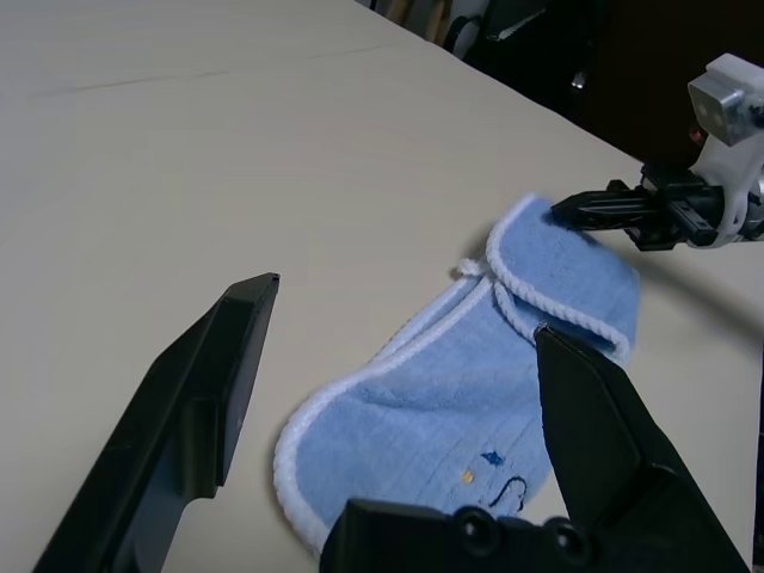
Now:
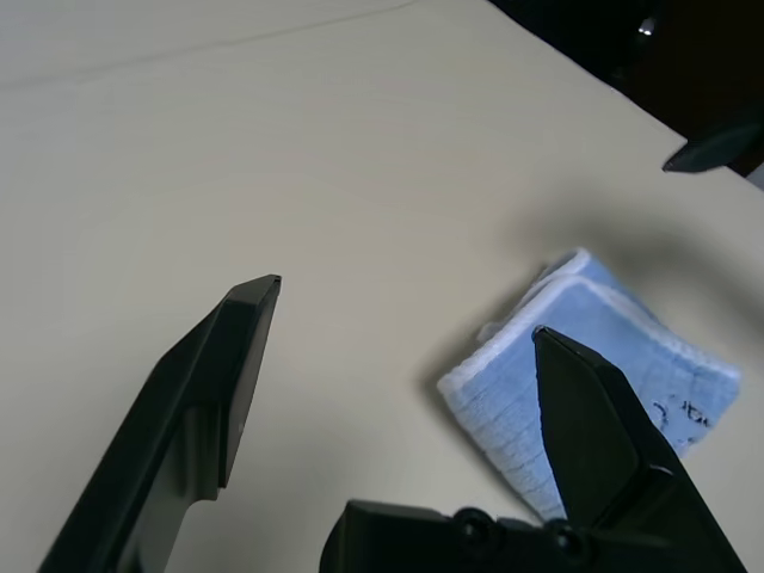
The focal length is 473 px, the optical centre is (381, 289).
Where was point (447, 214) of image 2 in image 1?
[433, 174]
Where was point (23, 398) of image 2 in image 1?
[97, 264]
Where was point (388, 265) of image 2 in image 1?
[387, 204]
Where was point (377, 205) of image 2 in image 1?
[375, 165]
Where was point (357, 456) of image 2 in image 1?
[369, 323]
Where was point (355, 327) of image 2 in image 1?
[362, 241]
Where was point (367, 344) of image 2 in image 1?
[372, 252]
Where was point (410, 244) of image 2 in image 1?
[403, 191]
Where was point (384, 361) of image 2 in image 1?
[388, 264]
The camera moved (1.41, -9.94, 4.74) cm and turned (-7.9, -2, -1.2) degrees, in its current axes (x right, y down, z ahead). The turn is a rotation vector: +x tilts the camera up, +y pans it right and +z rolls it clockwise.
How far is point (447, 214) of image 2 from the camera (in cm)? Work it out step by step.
Same point in image 1: (433, 174)
Lens distortion: small
With the camera's turn undone = (433, 174) rotated by (7.9, 2, 1.2) degrees = (456, 103)
Disparity in y = 103 − 214 = -111 px
Pixels from centre = 103 − 289 = -186 px
Depth = (focal length × move down − pixels from centre × move ahead) ÷ disparity = (473 × (-9.94) − (-186) × 4.74) ÷ (-111) = (-4701.62 − (-881.64)) ÷ (-111) = -3819.98 ÷ (-111) = 34.4 cm
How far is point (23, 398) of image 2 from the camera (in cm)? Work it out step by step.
Same point in image 1: (97, 264)
Lens distortion: small
With the camera's turn undone = (97, 264) rotated by (7.9, 2, 1.2) degrees = (116, 193)
Disparity in y = 193 − 398 = -205 px
Pixels from centre = 193 − 289 = -96 px
Depth = (focal length × move down − pixels from centre × move ahead) ÷ disparity = (473 × (-9.94) − (-96) × 4.74) ÷ (-205) = (-4701.62 − (-455.04)) ÷ (-205) = -4246.58 ÷ (-205) = 20.7 cm
